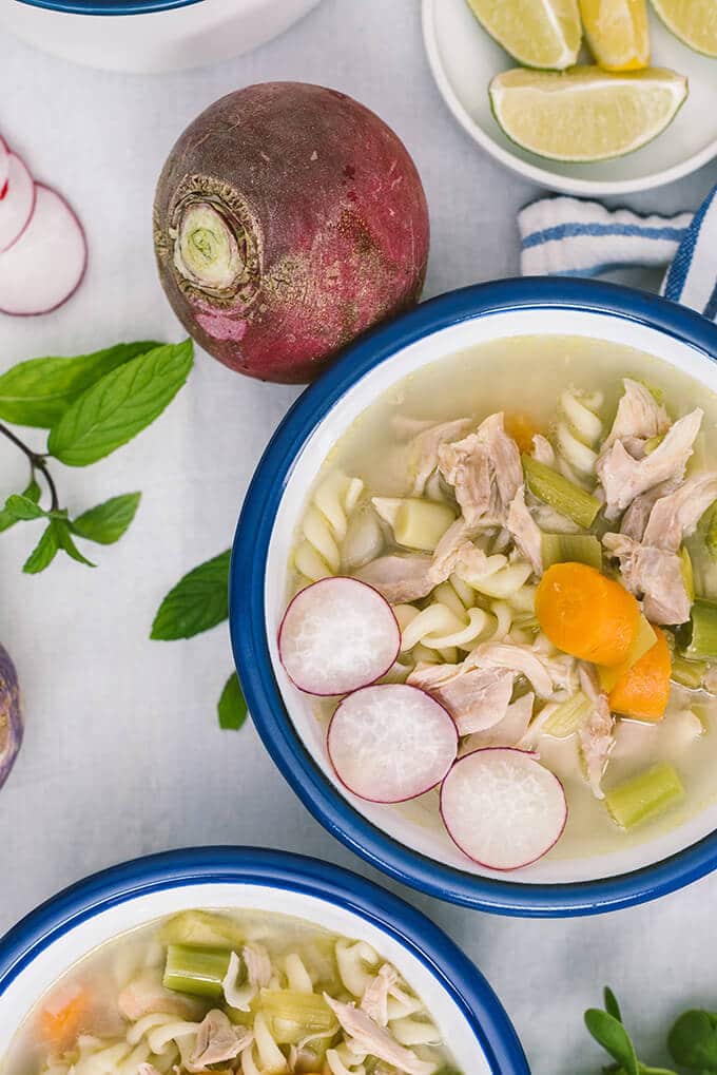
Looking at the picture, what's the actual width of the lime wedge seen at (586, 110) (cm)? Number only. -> 2.6
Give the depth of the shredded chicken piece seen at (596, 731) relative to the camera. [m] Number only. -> 0.456
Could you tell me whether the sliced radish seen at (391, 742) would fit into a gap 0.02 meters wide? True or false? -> False
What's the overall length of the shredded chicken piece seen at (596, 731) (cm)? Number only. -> 3.5
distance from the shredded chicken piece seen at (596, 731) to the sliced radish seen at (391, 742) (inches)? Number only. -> 2.1
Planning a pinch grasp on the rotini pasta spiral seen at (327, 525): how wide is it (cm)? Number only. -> 1.2
